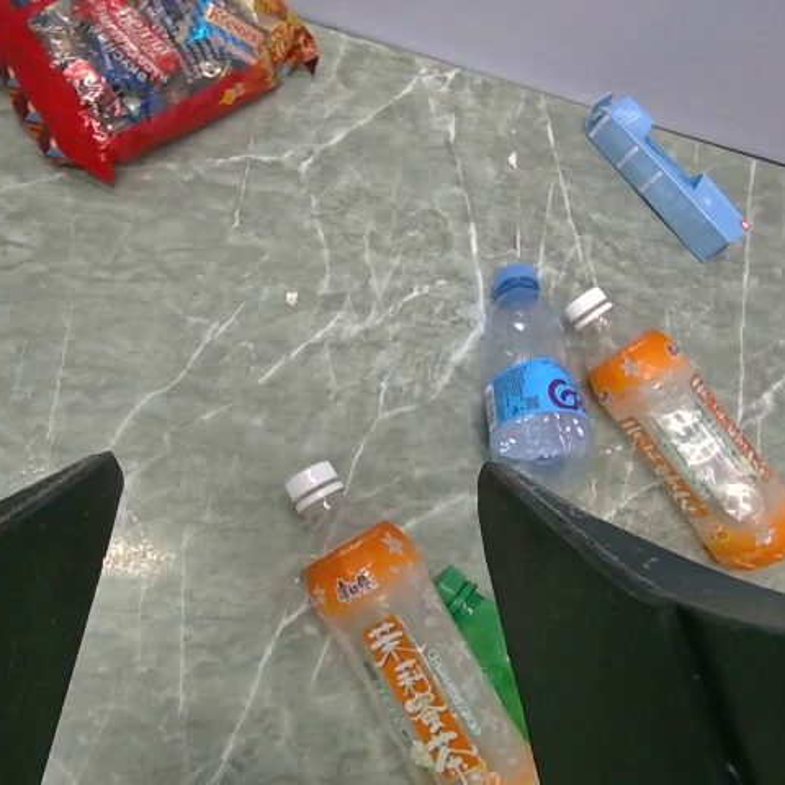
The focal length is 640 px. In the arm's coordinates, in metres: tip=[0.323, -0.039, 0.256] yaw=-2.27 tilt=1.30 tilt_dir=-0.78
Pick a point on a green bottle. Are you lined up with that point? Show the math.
Green bottle: at (475, 614)
Going straight down, the gripper lands at: (194, 590)
Error right in the image ≈ 0.159 m
Error up in the image ≈ -0.010 m
Image right, in the arm's axes = (cos(yaw), sin(yaw)) = (cos(-2.27), sin(-2.27)) = (-0.644, -0.765)
Image up, in the arm's axes = (-sin(yaw), cos(yaw)) = (0.765, -0.644)
Move = error right × image right + error up × image up = 0.159 × (-0.644, -0.765) + (-0.010) × (0.765, -0.644) = (-0.110, -0.115) m
Target = tip + move = (0.323, -0.039) + (-0.110, -0.115) = (0.213, -0.154) m
Length of the move = √((-0.110)² + (-0.115)²) = 0.159 m
Lined up (within 0.02 m)? 0.159 ≥ 0.02, so no
